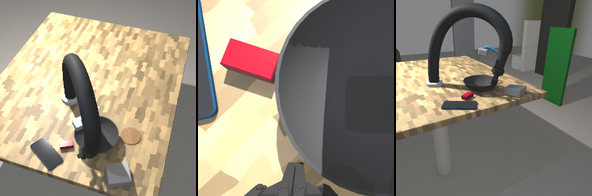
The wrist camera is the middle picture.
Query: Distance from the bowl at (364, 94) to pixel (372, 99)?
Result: approx. 0.4in
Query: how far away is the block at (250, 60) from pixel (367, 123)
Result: approx. 5.4in
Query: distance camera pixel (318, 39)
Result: approx. 7.2in
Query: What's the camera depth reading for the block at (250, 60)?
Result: approx. 7.4in
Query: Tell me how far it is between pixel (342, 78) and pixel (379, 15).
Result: approx. 2.9in
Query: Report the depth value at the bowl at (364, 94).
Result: approx. 7.7in
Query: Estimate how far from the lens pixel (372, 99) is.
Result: approx. 7.6in
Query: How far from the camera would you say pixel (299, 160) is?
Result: approx. 7.5in
